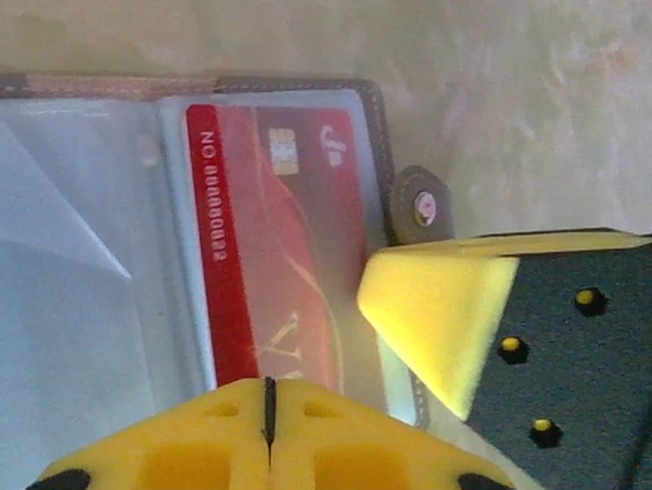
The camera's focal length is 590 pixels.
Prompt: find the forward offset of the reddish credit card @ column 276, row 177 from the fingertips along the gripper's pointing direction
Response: Roughly 2.0 in.

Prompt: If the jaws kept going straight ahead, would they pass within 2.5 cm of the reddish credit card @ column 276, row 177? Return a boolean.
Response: true

